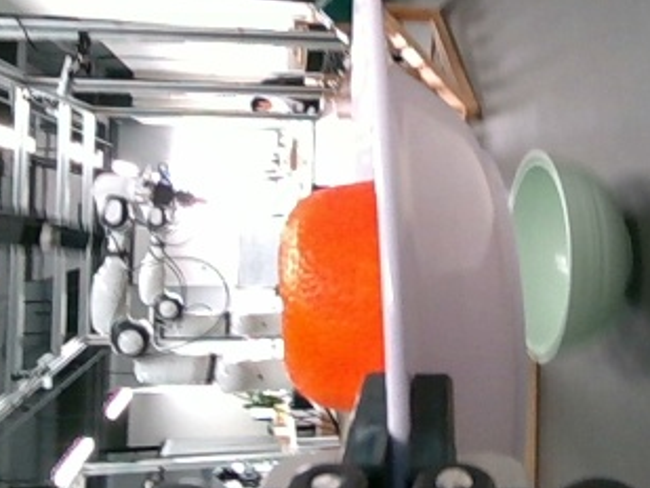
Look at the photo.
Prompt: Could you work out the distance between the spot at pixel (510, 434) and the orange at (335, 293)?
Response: 55 millimetres

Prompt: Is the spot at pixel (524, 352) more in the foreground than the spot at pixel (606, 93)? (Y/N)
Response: Y

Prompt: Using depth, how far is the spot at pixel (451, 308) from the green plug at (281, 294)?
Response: I don't see any green plug in this image.

